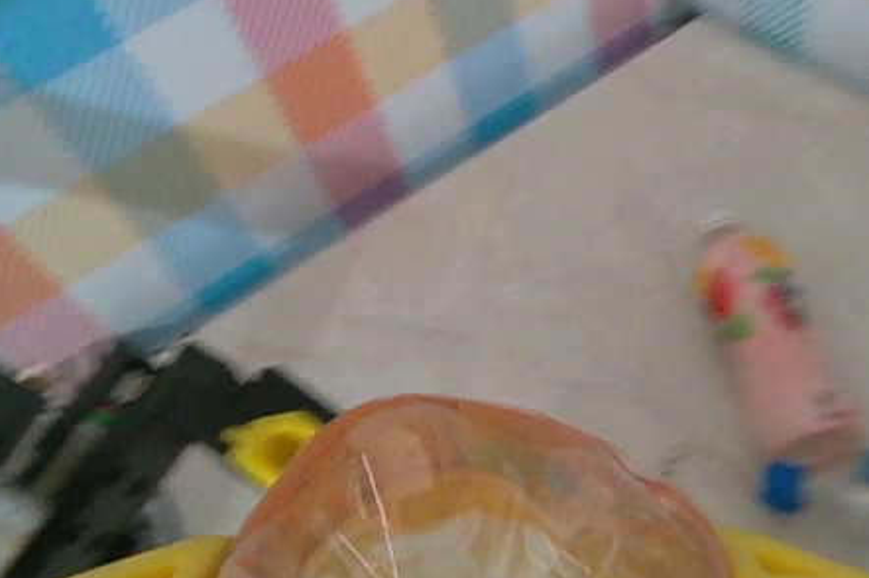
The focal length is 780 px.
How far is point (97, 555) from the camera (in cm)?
19.3
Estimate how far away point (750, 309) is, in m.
0.53
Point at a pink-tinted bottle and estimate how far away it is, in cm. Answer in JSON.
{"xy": [803, 415], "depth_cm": 47.2}
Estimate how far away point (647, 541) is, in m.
0.08
